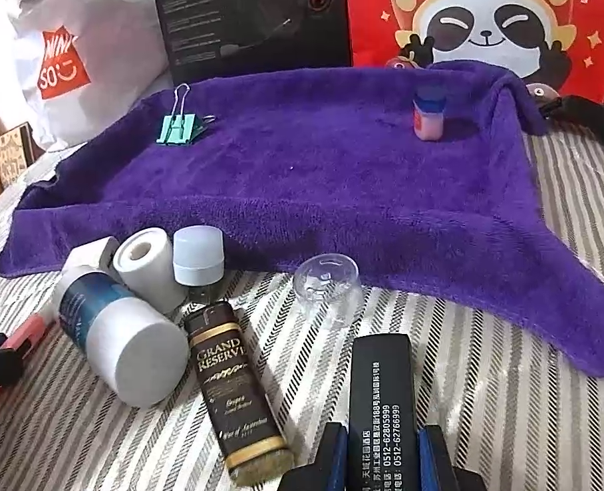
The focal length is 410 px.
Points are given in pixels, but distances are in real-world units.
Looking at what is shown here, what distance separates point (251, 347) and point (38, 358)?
0.430 feet

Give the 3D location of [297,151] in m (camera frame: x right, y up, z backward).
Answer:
(-0.005, 0.065, -0.280)

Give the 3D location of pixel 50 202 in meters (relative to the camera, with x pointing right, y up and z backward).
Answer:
(-0.195, 0.043, -0.274)

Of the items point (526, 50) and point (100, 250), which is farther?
point (526, 50)

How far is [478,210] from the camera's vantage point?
0.195 metres

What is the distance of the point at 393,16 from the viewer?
30.0 centimetres

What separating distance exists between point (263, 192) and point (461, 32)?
20.6 cm

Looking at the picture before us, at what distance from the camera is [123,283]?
0.184 m

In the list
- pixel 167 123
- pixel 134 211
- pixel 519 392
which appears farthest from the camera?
pixel 167 123

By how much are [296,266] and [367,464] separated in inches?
3.92

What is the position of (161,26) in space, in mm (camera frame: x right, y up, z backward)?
(-165, 248, -392)

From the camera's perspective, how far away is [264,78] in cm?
34.8

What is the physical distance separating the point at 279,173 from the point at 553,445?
0.213 m

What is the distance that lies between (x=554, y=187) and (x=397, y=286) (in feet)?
0.442

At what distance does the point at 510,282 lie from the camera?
137 mm

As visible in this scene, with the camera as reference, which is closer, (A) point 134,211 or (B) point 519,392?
(B) point 519,392

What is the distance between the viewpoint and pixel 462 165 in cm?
23.3

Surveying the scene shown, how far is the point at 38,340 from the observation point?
7.76 inches

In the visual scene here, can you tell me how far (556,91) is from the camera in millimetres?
280

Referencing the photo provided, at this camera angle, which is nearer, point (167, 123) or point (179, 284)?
point (179, 284)

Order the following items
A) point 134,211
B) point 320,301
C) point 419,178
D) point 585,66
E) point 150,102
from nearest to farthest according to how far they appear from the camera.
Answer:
point 320,301, point 134,211, point 419,178, point 585,66, point 150,102

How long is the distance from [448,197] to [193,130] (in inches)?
8.90

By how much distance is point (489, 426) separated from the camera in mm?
115
